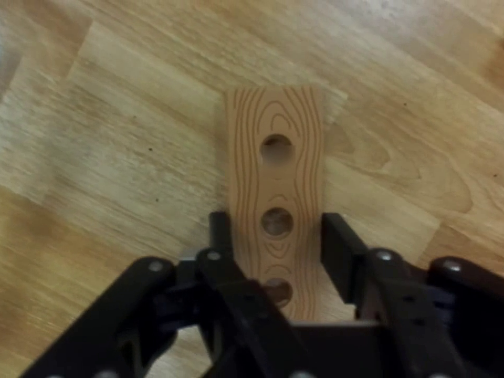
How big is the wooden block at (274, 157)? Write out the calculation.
True size ~ 7.9 cm
Edges: (273, 87), (277, 278)
Apparent size = sqrt((277 - 273)**2 + (278 - 87)**2) = 191 px
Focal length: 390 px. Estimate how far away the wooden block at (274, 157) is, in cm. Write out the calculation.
Depth = focal length * true size / apparent size = 390 * 7.9 / 191 = 16.1 cm
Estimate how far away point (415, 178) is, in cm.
16.8
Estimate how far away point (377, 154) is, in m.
0.17
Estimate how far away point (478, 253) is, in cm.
17.3
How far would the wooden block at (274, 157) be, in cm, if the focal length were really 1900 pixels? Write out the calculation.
Depth = focal length * true size / apparent size = 1900 * 7.9 / 191 = 78.6 cm
